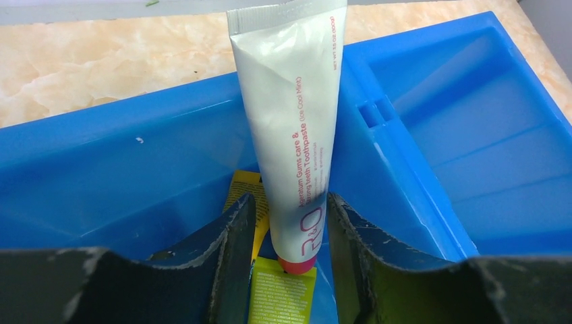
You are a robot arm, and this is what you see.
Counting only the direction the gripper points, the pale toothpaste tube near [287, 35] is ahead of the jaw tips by 1 cm.
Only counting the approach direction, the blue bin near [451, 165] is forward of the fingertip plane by 9 cm.
